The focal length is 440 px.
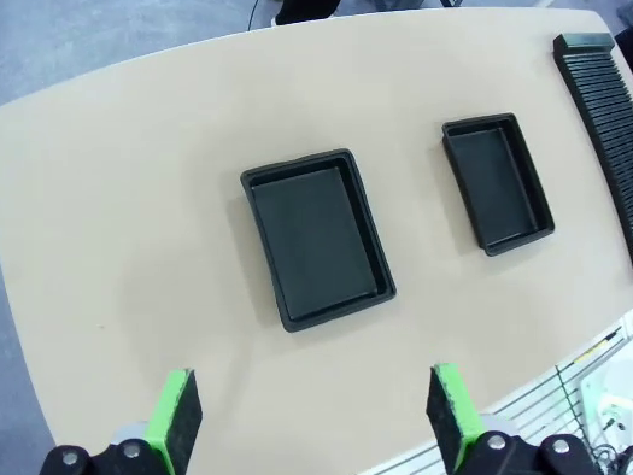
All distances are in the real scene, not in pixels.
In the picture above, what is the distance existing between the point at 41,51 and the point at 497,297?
5.520 feet

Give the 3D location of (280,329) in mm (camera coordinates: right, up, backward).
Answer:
(-42, -107, -497)

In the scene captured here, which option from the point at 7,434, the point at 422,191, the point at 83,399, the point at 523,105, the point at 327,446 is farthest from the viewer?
the point at 7,434

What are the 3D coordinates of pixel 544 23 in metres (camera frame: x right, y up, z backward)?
(0.440, 0.414, -0.687)

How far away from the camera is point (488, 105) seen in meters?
0.614

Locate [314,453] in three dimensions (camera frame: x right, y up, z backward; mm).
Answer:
(-3, -262, -482)

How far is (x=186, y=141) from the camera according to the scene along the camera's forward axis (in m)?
0.506

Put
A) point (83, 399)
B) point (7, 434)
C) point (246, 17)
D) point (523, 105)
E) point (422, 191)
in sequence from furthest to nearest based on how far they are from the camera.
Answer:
point (246, 17) > point (7, 434) > point (523, 105) > point (422, 191) > point (83, 399)

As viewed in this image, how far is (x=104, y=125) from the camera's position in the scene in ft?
1.593

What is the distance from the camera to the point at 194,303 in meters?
0.480

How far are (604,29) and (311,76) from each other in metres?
0.726

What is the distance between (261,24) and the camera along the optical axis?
4.953 feet

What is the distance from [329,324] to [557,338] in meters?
0.363

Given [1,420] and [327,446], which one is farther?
[1,420]

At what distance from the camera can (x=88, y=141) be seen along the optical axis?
47.8 centimetres

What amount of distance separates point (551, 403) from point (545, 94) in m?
0.575

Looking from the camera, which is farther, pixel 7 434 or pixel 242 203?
pixel 7 434

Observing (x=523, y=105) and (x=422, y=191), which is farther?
(x=523, y=105)

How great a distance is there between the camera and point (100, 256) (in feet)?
1.519

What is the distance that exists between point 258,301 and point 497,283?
1.077ft

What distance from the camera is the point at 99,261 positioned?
46.2 centimetres

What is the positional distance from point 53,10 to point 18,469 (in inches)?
67.56

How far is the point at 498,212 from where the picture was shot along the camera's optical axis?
0.586 meters
